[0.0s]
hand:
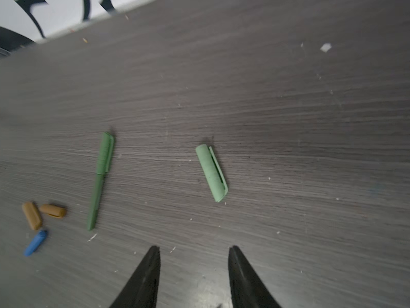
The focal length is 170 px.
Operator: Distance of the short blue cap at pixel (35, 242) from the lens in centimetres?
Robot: around 28.5 cm
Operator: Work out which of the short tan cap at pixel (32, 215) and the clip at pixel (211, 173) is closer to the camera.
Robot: the clip
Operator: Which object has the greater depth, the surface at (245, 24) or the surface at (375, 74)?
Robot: the surface at (245, 24)
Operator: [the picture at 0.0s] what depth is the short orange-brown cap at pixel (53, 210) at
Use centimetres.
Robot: around 27.3 cm
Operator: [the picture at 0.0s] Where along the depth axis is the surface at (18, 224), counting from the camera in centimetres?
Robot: around 32.7 cm
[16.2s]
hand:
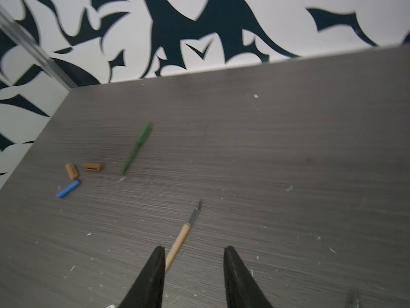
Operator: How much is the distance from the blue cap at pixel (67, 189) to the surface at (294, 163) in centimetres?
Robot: around 50.0 cm
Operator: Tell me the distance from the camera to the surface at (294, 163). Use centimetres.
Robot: around 30.8 cm
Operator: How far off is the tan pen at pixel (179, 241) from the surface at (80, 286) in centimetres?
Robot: around 20.0 cm
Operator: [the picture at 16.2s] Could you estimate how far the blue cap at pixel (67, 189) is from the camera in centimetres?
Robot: around 39.9 cm
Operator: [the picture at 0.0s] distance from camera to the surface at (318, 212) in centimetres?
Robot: around 15.6 cm
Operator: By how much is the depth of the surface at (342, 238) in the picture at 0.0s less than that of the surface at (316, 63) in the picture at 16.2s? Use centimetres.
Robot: 26.3 cm
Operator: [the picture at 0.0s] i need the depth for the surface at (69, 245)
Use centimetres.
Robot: around 26.5 cm
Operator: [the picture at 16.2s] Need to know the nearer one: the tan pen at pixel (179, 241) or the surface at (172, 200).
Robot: the tan pen at pixel (179, 241)
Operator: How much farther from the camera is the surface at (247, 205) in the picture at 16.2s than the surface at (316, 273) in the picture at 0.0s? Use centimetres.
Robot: 13.9 cm
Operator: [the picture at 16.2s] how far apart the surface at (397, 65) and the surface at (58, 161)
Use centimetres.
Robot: around 82.3 cm
